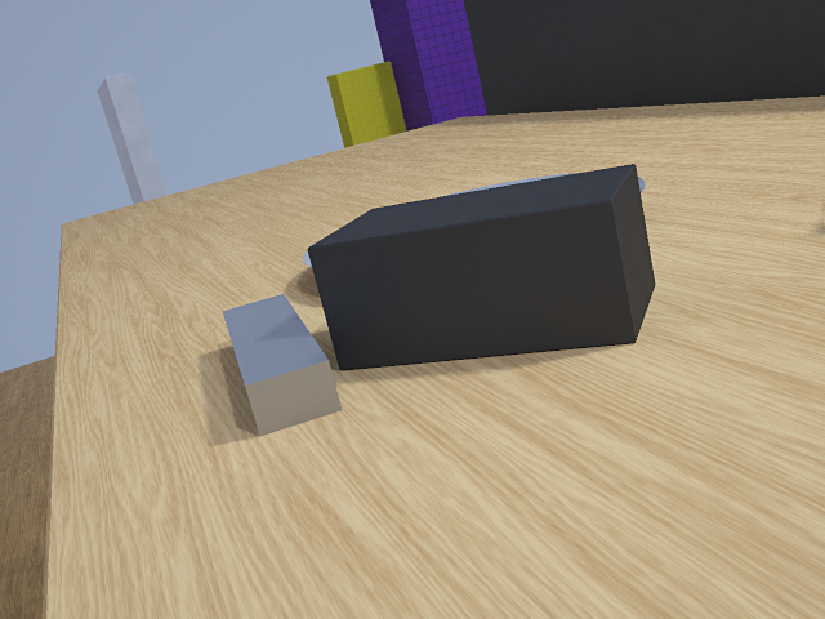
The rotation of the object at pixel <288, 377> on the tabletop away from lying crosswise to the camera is 75 deg.
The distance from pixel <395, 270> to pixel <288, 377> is 6.6 centimetres.
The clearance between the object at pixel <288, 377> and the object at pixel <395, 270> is 0.8 centimetres.
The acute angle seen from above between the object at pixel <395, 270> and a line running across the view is 21 deg.
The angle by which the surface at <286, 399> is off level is 90 deg.
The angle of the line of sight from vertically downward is 75 deg.
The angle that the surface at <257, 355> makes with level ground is 0 deg.
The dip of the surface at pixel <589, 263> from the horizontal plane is 90 deg.
